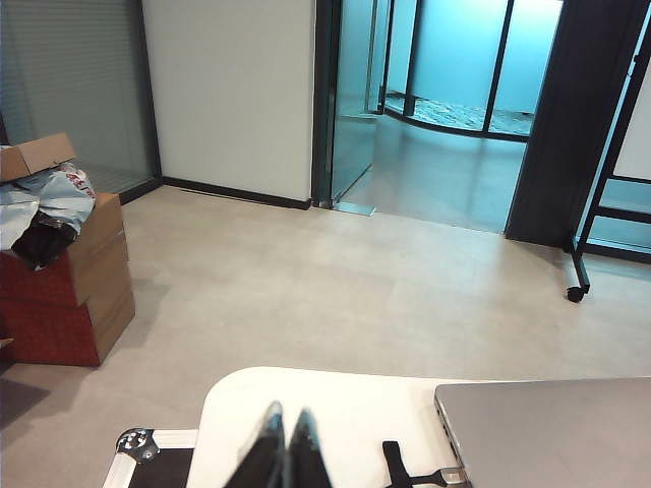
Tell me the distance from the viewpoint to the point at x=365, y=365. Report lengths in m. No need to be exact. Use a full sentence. The point at x=365, y=365 appears at a camera distance of 1.5 metres.
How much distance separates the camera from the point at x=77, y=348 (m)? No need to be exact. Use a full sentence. From the look of it, the point at x=77, y=348 is 1.4 metres from the camera.
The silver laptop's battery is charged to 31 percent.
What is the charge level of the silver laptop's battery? The laptop's battery is at 31 percent.
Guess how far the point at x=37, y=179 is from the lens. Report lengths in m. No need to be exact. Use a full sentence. The point at x=37, y=179 sits 1.2 metres from the camera.
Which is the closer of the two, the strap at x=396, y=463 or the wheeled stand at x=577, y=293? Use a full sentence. Measured from the camera, the closer of the strap at x=396, y=463 and the wheeled stand at x=577, y=293 is the strap.
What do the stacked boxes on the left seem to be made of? Cardboard
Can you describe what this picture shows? A gripper reaches over a white table holding a silver laptop and a black strap, in a room with a pale floor, stacked boxes on the left, a wheeled stand on the right and an open doorway to a blue-tinted area.
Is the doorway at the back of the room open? Yes, it is open.
